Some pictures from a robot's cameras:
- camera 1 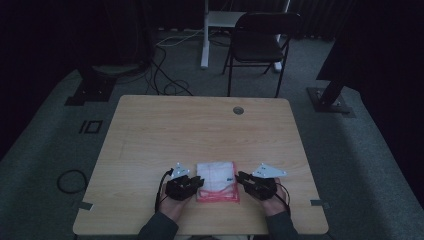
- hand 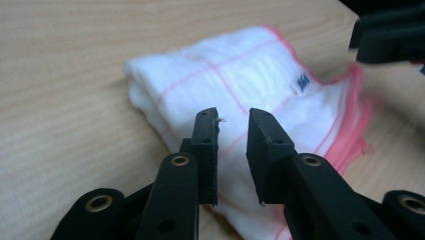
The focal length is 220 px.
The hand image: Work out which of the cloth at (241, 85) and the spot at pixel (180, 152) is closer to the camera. The spot at pixel (180, 152).
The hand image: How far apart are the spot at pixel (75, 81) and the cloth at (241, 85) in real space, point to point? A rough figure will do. 4 inches.
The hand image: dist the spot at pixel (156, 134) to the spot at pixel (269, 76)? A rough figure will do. 4 inches.
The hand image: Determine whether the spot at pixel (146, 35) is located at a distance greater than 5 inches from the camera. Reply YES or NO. YES.
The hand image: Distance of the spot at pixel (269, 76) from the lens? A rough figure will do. 6 inches.
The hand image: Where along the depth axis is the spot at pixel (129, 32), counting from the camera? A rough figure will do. 7 inches.
